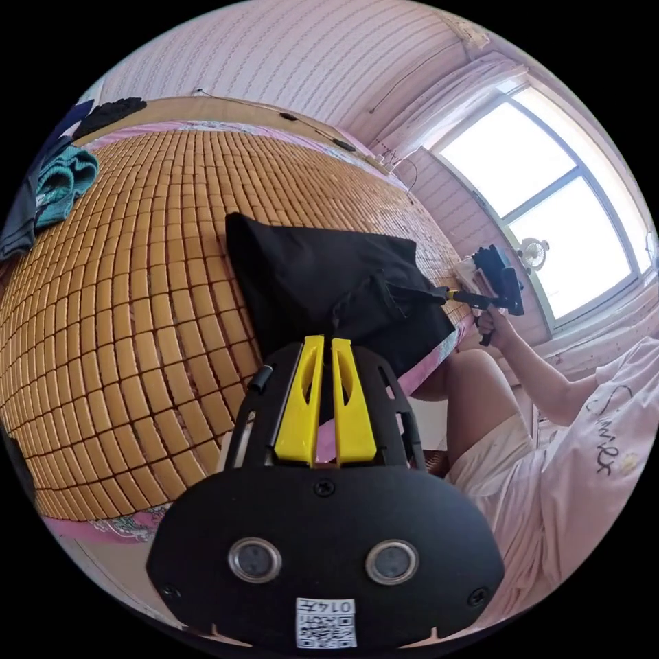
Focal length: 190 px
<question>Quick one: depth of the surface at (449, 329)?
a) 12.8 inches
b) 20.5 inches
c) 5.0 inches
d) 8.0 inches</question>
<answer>b</answer>
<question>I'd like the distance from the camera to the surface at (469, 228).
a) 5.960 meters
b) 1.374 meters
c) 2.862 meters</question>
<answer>b</answer>
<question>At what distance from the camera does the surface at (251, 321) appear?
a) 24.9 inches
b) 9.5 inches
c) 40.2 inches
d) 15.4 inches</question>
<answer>b</answer>
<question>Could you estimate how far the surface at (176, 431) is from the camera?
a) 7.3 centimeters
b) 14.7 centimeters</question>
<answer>b</answer>
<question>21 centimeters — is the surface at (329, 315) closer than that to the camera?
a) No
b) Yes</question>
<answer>a</answer>
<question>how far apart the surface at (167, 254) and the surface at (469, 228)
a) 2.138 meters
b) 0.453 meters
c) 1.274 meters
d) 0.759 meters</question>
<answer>a</answer>
